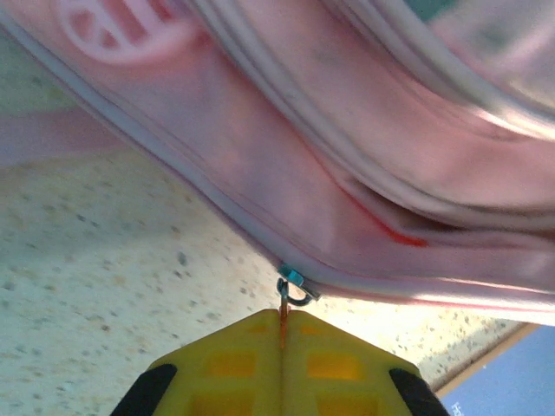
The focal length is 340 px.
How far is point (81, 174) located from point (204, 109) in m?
0.07

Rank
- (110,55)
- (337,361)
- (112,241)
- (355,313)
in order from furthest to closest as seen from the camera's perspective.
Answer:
1. (355,313)
2. (112,241)
3. (110,55)
4. (337,361)

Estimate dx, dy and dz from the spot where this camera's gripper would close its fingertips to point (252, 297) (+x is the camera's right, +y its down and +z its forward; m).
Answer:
(-0.012, 0.005, 0.055)

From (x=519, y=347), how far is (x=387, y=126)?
167 millimetres

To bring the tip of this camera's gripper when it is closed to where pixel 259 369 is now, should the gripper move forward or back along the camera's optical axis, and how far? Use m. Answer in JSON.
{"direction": "back", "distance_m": 0.029}

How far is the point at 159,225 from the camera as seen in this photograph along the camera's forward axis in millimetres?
136

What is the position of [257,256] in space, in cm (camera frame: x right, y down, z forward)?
(-0.8, 2.1, 14.6)

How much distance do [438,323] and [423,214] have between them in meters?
0.10

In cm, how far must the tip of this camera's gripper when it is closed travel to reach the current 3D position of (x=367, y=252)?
3.3

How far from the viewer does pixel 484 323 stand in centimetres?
17.6

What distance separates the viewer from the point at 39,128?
12.3 cm

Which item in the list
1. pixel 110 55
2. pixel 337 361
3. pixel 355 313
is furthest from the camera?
pixel 355 313

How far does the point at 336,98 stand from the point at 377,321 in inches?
4.53

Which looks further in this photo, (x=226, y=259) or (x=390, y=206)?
(x=226, y=259)

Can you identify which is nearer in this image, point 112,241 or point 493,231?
point 493,231

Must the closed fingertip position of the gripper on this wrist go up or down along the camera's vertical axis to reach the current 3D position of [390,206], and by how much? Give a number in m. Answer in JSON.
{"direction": "up", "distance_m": 0.034}

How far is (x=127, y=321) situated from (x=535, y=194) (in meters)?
0.15

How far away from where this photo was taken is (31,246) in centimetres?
12.7

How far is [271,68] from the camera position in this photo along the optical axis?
0.09 metres

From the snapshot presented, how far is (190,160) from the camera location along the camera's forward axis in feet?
0.32

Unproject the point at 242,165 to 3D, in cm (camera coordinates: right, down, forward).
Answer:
(-1.0, -1.2, 9.9)

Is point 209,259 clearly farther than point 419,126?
Yes

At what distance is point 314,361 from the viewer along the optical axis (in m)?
0.07

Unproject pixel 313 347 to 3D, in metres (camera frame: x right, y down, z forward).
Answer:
(0.008, 0.030, 0.071)

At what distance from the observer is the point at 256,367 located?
0.07m

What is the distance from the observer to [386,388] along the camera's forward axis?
0.186 feet

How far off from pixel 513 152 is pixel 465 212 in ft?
0.07
